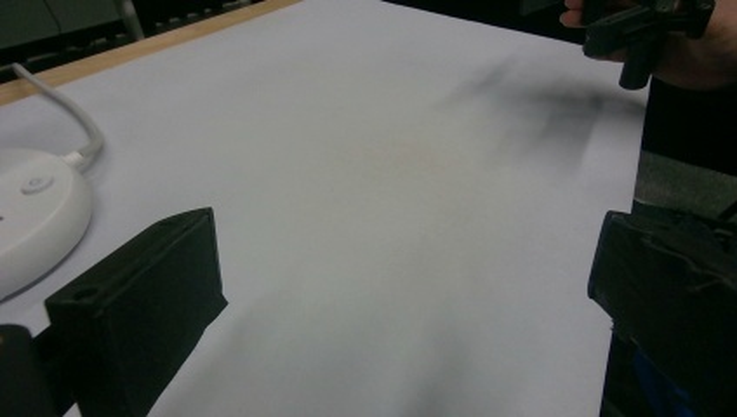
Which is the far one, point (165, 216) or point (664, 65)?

point (664, 65)

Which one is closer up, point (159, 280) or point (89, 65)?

point (159, 280)

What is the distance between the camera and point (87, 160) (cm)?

28.0 centimeters

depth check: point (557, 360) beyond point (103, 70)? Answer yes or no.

no

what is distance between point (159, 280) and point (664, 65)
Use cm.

42.1 centimeters

